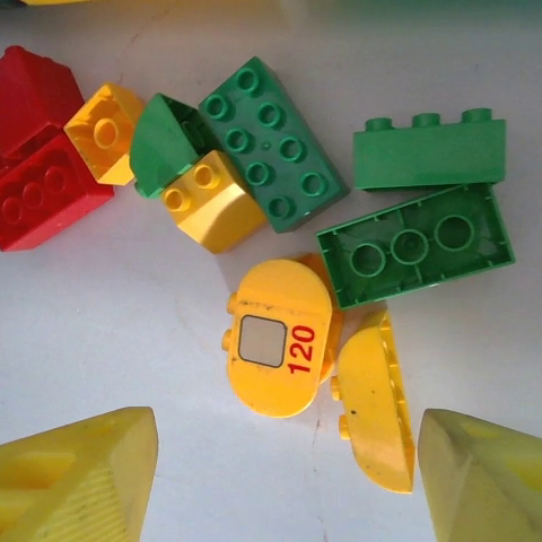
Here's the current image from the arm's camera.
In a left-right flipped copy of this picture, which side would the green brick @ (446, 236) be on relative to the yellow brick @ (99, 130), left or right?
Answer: left
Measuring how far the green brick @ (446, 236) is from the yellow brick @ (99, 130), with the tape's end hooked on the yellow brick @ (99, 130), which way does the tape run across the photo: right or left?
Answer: right
